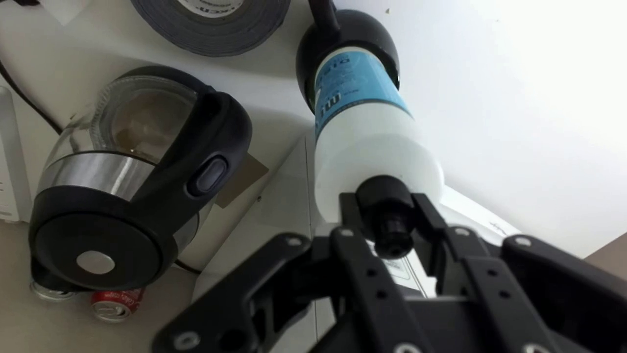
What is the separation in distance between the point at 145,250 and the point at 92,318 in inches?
12.77

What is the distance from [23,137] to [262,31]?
0.356 m

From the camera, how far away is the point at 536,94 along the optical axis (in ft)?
1.529

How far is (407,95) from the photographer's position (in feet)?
1.499

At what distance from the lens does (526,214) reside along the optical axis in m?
0.604

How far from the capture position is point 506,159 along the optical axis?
0.530 meters

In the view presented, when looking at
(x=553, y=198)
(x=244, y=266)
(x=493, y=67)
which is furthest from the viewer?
(x=553, y=198)

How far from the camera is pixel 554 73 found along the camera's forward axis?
0.449 m

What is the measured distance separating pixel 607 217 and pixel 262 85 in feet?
2.042

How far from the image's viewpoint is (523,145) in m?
0.515

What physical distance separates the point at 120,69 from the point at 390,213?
38.9cm

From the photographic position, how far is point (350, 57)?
28.8 cm

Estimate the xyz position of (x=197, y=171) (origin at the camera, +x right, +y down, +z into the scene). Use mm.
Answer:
(-90, -5, 274)

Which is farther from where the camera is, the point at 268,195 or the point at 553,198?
the point at 553,198

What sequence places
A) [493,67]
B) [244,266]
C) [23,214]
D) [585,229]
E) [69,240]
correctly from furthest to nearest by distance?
[585,229]
[23,214]
[493,67]
[69,240]
[244,266]

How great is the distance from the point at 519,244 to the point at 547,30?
1.337 feet

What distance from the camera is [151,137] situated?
13.92 inches

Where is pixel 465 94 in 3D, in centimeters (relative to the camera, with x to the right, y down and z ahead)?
(19.1, -10.7, 46.0)

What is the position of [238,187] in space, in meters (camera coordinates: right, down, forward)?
(-0.115, 0.014, 0.534)

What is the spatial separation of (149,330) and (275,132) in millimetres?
365

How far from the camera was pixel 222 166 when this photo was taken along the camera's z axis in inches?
11.19

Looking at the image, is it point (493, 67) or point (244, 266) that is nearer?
point (244, 266)

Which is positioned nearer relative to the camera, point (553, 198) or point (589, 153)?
point (589, 153)
